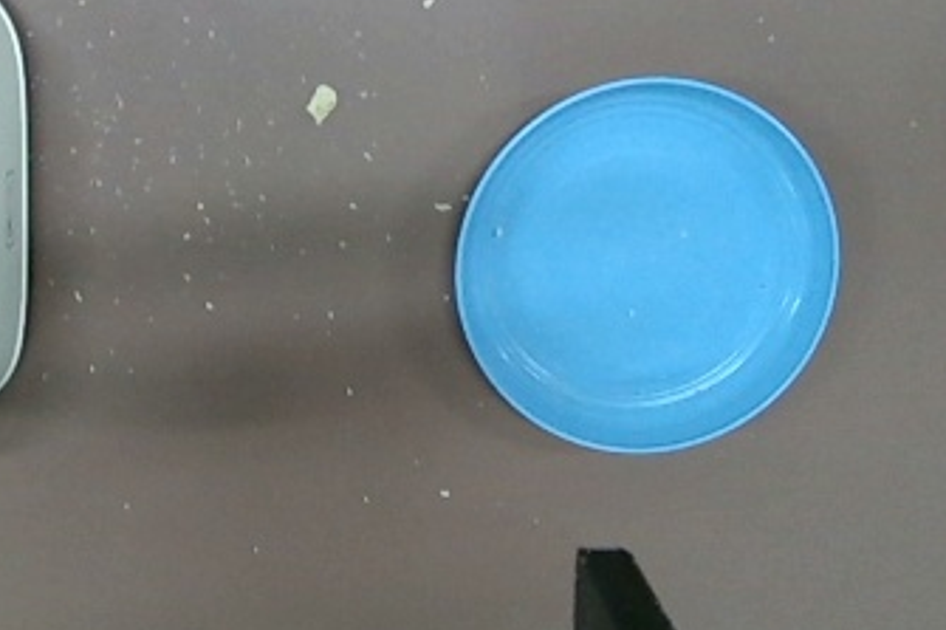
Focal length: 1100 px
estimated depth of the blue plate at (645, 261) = 58.1 centimeters
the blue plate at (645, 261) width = 19.7 centimeters
